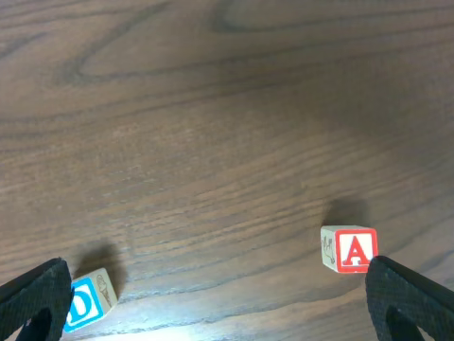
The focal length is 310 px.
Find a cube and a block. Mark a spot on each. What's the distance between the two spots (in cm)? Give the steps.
Cube: at (96, 299), depth ≈ 21.0 cm
Block: at (350, 244), depth ≈ 21.4 cm
Difference across the image ≈ 18.1 cm
Depth difference = 21.4 − 21.0 = 0.4 cm
Total distance = √(difference across the image² + depth difference²) = √(18.1² + 0.4²) = 18.1 cm
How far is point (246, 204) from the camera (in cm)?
24.7
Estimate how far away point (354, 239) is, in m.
0.21
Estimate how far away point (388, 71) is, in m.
0.26
